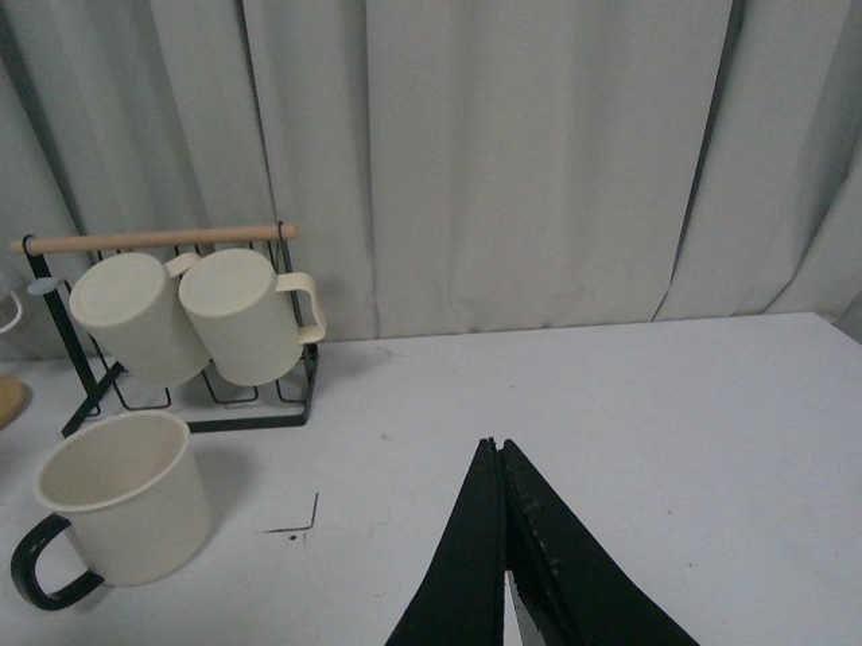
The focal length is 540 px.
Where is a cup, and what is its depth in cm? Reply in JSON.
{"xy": [119, 499], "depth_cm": 32.2}
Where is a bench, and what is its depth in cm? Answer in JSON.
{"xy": [701, 446], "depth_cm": 48.7}
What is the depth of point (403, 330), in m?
0.651
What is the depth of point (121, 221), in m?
0.525
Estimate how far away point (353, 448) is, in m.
0.492
